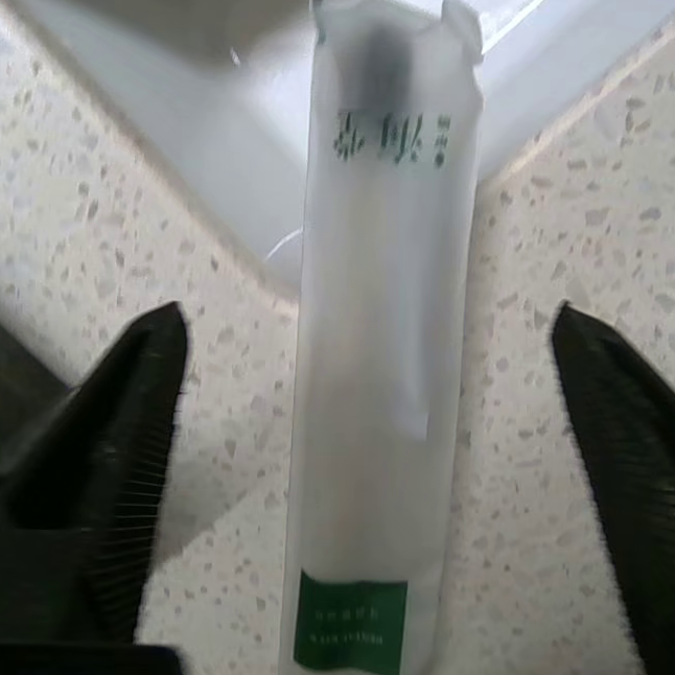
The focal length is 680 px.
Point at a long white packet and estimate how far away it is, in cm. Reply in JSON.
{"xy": [396, 99], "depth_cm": 13.0}
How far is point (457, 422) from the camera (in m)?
0.16
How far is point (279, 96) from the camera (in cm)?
25.9
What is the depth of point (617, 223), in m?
0.15
